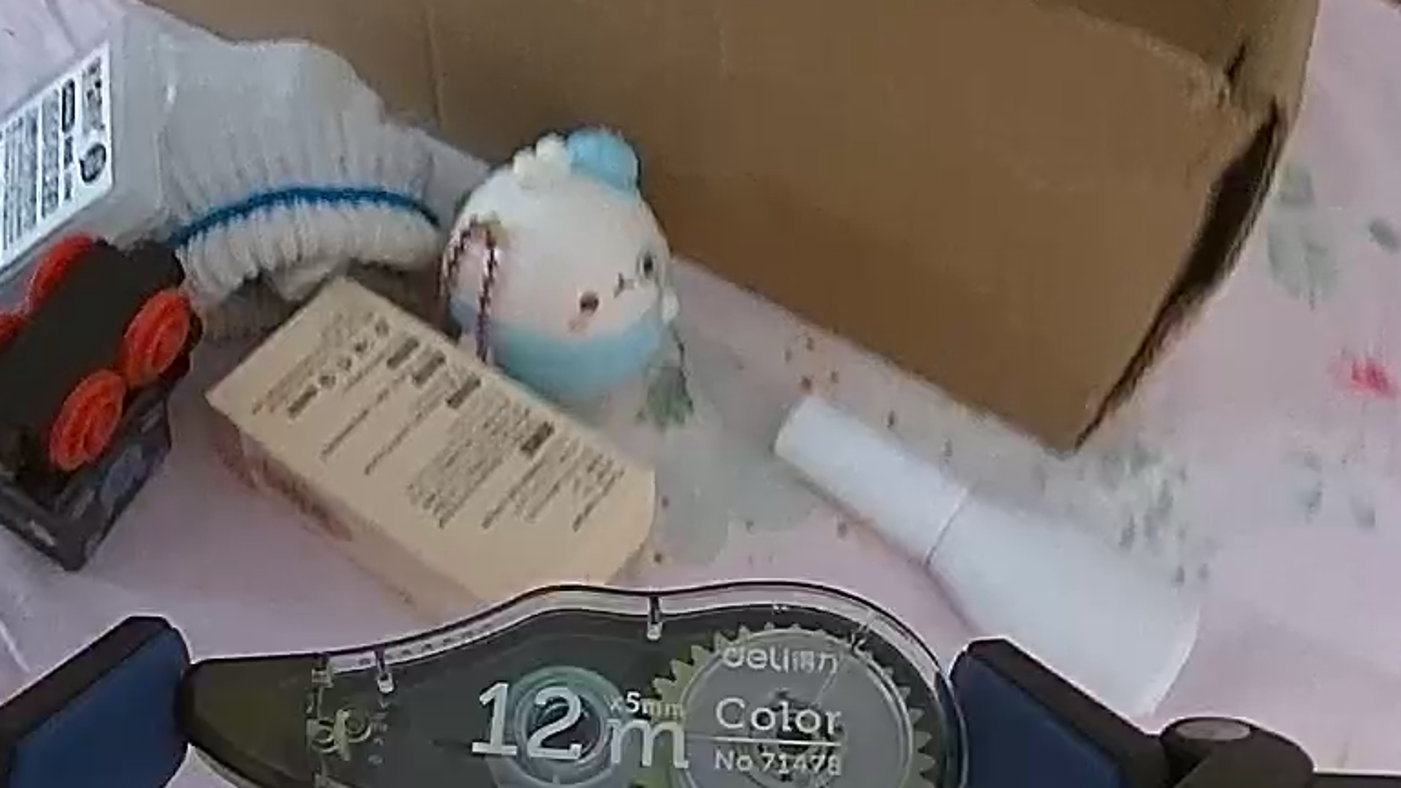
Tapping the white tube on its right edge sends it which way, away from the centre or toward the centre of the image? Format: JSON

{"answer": "toward the centre"}

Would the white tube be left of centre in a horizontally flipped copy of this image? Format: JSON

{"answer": "yes"}

